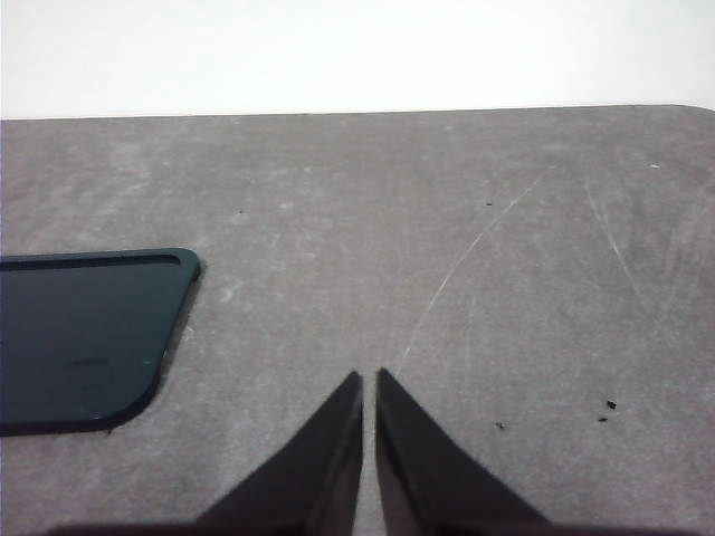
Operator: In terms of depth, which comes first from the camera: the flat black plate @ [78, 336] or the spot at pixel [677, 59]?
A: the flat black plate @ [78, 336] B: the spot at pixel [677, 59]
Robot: A
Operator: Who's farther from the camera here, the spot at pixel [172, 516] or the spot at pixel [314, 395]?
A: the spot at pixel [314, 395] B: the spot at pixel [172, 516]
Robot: A
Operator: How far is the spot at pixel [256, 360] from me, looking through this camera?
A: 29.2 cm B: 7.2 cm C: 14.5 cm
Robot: A
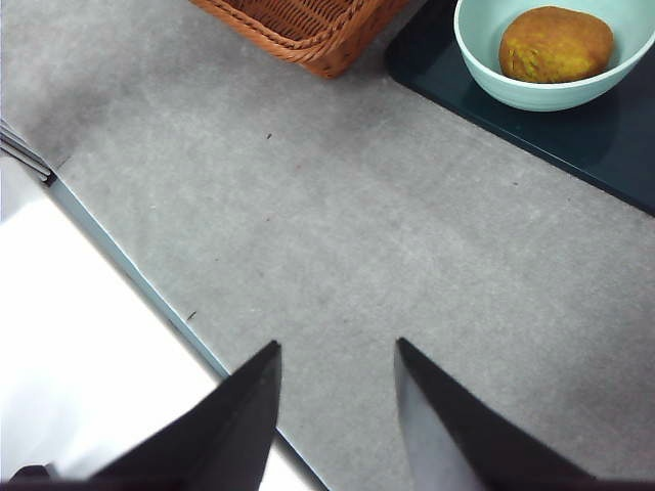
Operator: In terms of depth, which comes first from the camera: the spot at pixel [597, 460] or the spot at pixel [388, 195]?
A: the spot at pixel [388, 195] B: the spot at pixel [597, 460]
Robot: B
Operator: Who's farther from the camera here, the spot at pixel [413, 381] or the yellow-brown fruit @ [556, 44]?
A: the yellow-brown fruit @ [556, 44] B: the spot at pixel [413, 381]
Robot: A
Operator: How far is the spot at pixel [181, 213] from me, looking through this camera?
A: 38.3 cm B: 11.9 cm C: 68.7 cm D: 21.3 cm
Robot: A
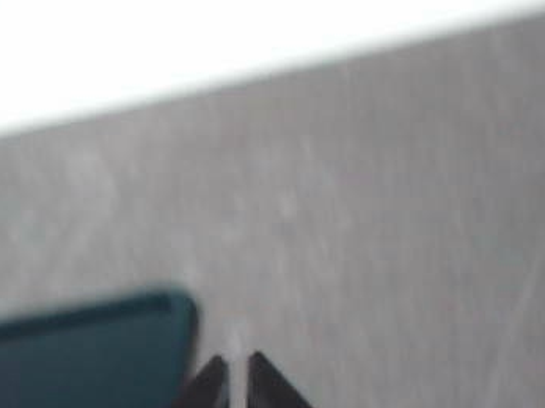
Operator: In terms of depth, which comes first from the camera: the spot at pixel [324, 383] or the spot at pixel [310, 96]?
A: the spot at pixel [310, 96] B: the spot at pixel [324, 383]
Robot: B
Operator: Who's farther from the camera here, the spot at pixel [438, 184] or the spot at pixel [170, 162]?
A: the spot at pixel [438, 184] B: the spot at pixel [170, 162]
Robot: B
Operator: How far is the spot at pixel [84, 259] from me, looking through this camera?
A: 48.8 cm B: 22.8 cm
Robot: A
